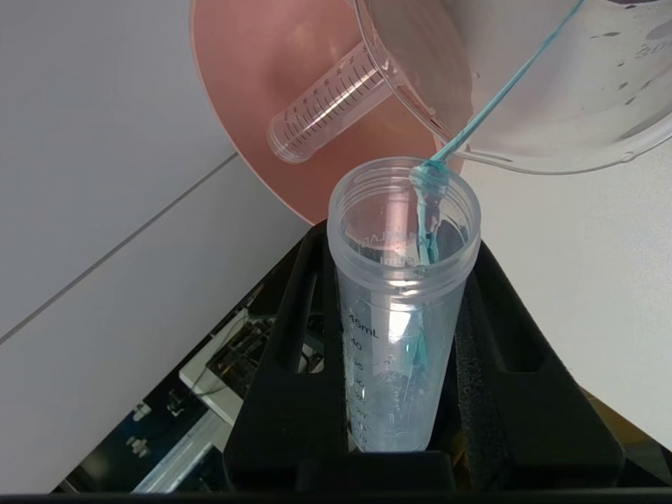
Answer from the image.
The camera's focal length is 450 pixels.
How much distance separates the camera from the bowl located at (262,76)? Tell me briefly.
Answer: Roughly 260 mm.
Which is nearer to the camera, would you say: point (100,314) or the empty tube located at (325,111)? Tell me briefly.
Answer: The empty tube located at (325,111) is the nearer one.
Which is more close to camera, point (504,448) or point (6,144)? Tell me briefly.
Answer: Point (504,448), by the look of it.
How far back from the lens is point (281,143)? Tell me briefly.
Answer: The depth is 259 mm.
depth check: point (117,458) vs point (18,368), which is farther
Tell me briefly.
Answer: It's point (117,458).
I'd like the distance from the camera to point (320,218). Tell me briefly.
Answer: Estimated at 274 mm.
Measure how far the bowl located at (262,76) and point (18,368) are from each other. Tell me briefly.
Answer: 312 mm
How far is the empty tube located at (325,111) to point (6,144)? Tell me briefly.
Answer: Roughly 177 mm in a straight line.
